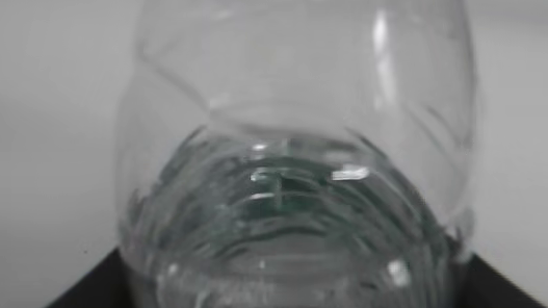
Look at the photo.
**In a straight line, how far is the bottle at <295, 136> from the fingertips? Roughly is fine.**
6 inches

